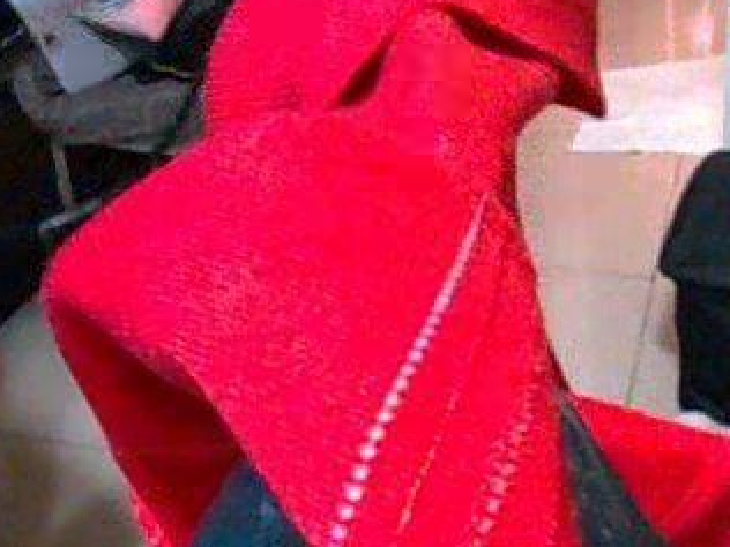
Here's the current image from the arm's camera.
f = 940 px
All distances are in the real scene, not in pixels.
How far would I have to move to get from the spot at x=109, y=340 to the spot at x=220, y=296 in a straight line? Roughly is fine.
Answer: 2 cm
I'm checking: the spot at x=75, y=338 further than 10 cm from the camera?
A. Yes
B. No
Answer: B
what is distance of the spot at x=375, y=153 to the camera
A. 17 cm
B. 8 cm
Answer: B
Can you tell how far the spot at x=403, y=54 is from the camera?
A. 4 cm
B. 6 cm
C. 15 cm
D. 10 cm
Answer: D
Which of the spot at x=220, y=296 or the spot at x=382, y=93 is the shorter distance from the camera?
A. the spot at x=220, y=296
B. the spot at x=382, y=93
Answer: A
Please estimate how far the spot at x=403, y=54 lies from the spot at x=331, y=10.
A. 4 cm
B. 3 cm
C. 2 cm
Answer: C
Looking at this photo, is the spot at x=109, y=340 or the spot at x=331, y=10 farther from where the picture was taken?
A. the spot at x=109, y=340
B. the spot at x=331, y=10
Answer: B
